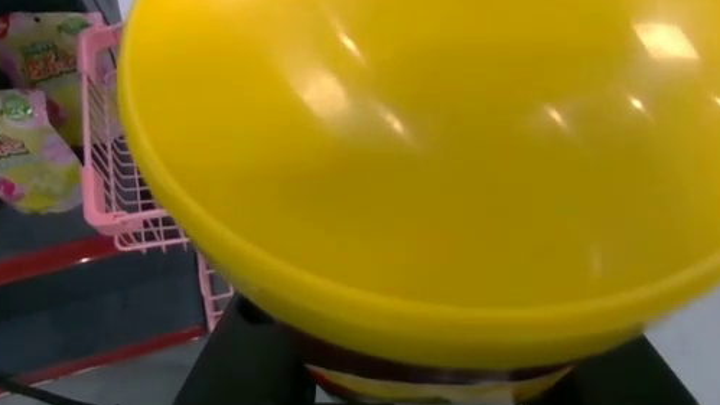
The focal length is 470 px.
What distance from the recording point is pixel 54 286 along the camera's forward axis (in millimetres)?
1065

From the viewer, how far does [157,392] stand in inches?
44.33

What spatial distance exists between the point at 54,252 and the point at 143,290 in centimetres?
37.5

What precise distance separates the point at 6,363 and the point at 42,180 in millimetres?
571

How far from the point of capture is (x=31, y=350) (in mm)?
1016

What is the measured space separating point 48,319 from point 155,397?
0.29 metres

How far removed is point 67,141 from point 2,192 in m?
0.11

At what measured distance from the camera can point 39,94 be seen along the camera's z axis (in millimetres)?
602

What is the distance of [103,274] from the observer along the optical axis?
3.547 feet

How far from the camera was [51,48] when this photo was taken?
68.1 cm

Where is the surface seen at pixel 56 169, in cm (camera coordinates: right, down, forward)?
(-42.1, -4.6, 66.9)

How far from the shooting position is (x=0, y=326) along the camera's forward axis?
3.374 feet

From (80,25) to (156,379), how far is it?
0.82 meters

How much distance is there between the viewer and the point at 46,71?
0.70m

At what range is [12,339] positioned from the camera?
1022 mm

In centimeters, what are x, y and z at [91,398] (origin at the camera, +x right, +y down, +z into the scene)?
(-62.0, 45.5, 111.2)

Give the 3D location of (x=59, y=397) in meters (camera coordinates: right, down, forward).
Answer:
(-0.666, 0.434, 1.069)
